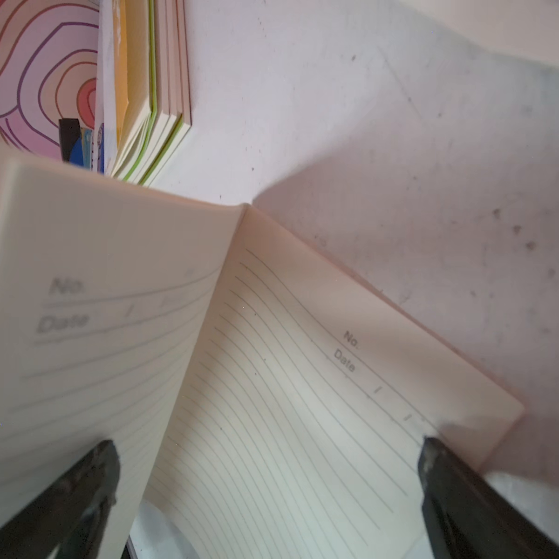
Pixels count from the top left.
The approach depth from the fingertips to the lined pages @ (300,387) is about 4.5 cm.
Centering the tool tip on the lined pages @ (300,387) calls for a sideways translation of 1.1 cm to the right.
